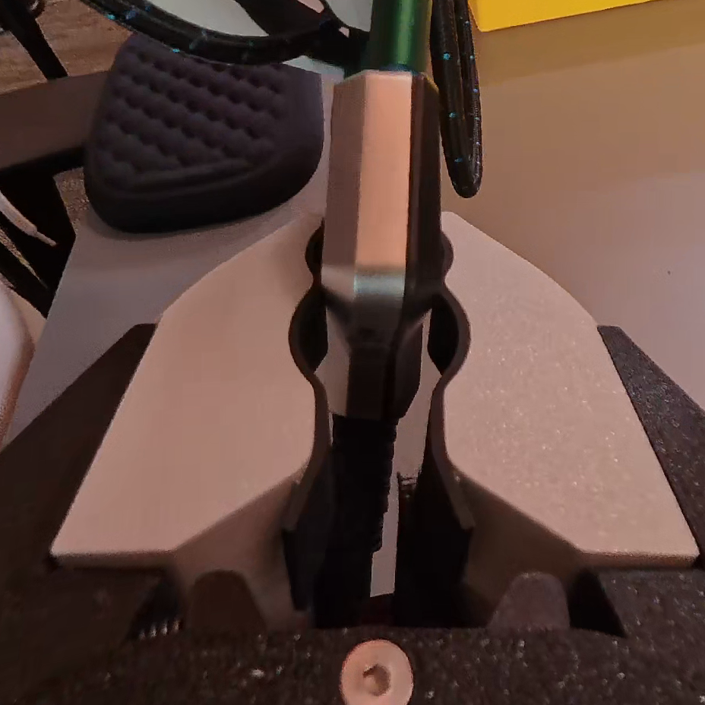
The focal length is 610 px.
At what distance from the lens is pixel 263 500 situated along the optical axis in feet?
0.238

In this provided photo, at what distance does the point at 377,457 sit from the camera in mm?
110

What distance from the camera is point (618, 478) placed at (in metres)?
0.073

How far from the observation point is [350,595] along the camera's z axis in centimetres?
11.8

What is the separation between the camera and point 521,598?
2.46 inches

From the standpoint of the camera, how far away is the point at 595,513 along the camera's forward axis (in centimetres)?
7.0

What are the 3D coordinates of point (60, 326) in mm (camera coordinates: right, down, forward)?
(-129, -14, 284)

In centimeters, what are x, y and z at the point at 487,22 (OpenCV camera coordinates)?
(8.1, -19.6, 33.3)

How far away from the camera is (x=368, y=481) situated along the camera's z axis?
111mm

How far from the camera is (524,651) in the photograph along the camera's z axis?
5.6cm

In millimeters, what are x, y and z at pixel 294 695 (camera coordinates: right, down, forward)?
(-4, 27, 54)

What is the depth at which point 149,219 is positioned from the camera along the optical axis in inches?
11.71
